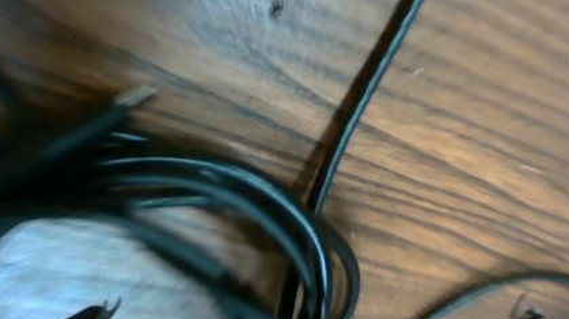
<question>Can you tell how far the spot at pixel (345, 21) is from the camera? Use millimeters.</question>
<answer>about 119 millimeters</answer>
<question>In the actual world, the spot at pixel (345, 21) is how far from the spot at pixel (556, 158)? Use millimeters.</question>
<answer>about 104 millimeters</answer>
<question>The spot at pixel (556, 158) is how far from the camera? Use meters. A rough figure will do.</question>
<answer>about 0.16 meters</answer>
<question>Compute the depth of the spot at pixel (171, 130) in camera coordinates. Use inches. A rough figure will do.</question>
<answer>about 5 inches</answer>
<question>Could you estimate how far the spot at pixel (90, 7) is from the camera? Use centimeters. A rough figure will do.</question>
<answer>about 10 centimeters</answer>
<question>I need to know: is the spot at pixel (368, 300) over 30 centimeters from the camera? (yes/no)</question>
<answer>no</answer>
